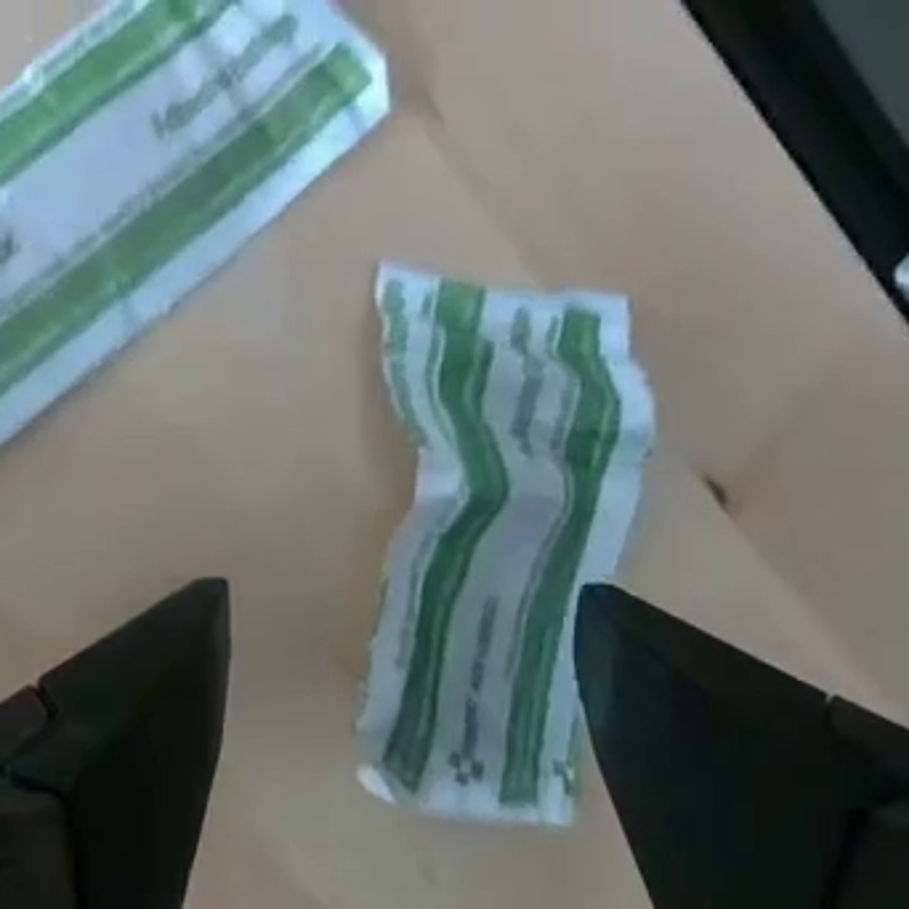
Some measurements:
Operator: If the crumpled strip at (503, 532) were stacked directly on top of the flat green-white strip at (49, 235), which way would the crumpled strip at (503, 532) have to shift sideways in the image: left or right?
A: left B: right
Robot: A
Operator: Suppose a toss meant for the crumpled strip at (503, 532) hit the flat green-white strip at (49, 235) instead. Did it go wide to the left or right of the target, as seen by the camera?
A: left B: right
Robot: A
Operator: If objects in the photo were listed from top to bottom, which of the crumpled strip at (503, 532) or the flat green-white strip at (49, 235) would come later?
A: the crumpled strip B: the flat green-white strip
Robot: A
